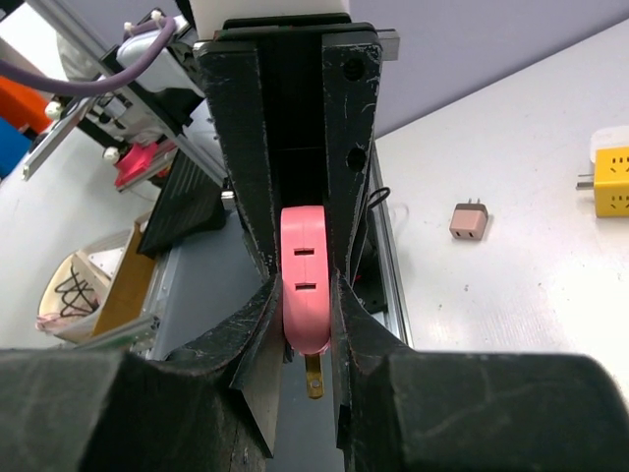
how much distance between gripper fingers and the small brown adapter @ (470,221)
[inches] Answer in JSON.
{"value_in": 17.0}
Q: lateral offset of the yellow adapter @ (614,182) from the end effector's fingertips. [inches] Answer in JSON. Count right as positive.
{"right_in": 12.7}
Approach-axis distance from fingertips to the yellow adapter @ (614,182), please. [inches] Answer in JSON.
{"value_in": 9.1}
